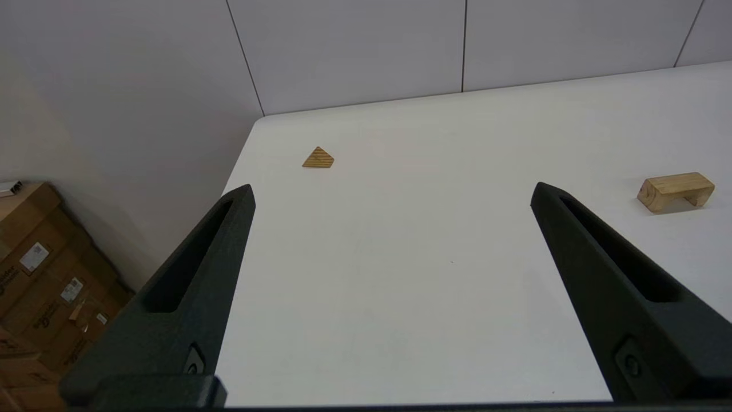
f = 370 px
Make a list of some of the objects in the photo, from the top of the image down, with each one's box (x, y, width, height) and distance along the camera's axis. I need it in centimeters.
1. wooden triangle block: [302, 146, 32, 22], 59.7 cm
2. wooden bridge block: [637, 172, 78, 41], 41.9 cm
3. brown cardboard box: [0, 183, 61, 78], 83.5 cm
4. brown cardboard box: [0, 208, 77, 108], 82.9 cm
5. brown cardboard box: [0, 228, 97, 124], 87.2 cm
6. brown cardboard box: [0, 322, 92, 65], 89.1 cm

